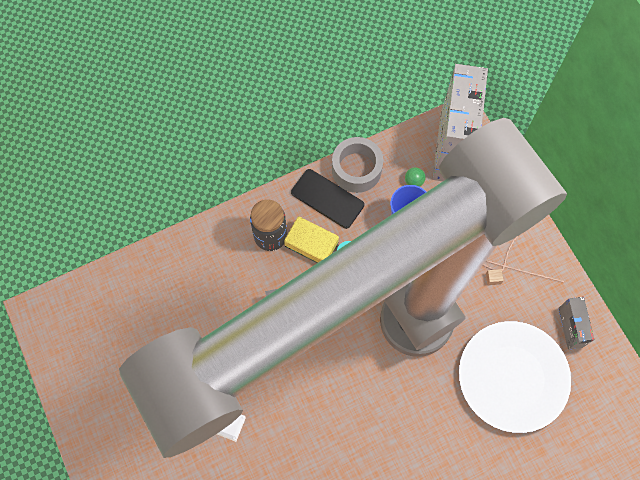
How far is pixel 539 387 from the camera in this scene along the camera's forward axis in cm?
156.7

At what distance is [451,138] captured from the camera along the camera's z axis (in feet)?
5.024

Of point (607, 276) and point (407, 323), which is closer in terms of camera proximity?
point (407, 323)

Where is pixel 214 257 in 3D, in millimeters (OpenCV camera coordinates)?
(-215, 36, 1658)

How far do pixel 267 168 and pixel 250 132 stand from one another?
0.442ft

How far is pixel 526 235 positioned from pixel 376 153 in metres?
0.352

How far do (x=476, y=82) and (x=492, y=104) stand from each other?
104.2cm

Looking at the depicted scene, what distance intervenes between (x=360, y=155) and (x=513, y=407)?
1.975 feet

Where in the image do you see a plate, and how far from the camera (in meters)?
[515,377], 1.573 meters

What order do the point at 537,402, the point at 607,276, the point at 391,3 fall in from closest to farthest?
the point at 537,402 < the point at 607,276 < the point at 391,3

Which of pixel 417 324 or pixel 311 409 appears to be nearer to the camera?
pixel 417 324

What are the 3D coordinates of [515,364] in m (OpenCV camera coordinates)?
(0.379, 0.242, 1.582)

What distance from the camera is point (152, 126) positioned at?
2.542 metres

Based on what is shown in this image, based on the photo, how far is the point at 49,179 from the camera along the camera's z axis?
8.139 ft

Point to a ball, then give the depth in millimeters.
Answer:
(415, 177), 1674 millimeters

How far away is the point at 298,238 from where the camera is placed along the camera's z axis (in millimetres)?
1633

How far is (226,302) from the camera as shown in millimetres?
1627

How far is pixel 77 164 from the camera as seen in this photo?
8.194ft

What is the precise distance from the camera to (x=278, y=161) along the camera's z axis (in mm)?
2502
